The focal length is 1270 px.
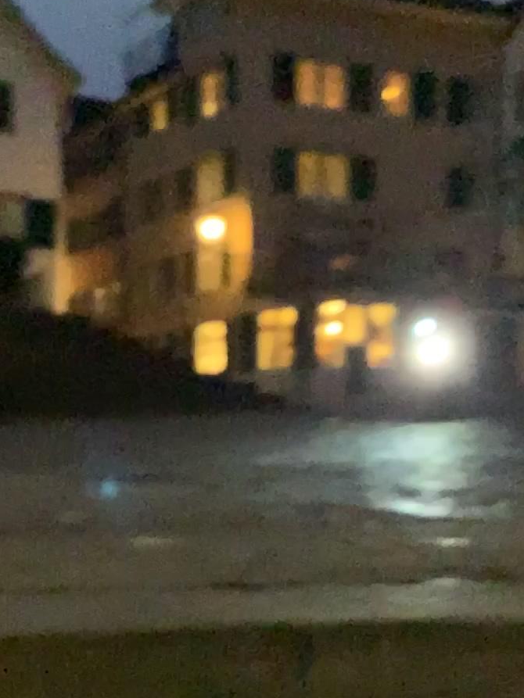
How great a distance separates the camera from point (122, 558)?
226cm

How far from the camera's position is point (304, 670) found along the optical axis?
1.75 m

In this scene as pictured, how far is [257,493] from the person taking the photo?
12.0 ft

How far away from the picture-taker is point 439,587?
1.87 m

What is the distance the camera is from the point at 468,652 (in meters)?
1.79

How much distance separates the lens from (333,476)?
13.4 feet
